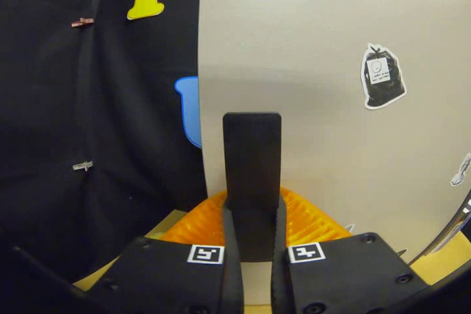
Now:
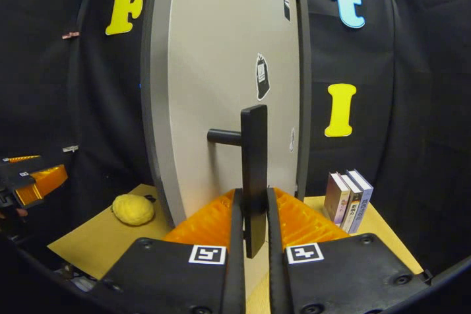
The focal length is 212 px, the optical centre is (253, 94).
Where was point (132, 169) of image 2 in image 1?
[162, 190]
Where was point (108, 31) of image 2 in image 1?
[131, 15]
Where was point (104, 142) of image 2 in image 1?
[126, 157]
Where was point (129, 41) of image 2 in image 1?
[161, 26]
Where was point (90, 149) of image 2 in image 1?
[108, 166]
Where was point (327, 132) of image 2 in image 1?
hidden
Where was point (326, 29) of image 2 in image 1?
hidden
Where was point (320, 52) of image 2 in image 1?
hidden
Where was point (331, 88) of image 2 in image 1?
hidden
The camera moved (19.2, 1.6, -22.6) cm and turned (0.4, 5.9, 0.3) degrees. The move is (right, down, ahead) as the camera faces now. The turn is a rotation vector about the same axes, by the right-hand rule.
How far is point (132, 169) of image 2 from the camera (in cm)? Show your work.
In image 1: (162, 190)
Lens distortion: too large to triangulate
Depth by eye: about 91.7 cm
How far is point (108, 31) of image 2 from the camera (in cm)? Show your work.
In image 1: (131, 15)
Lens distortion: too large to triangulate
Depth by eye: about 89.8 cm
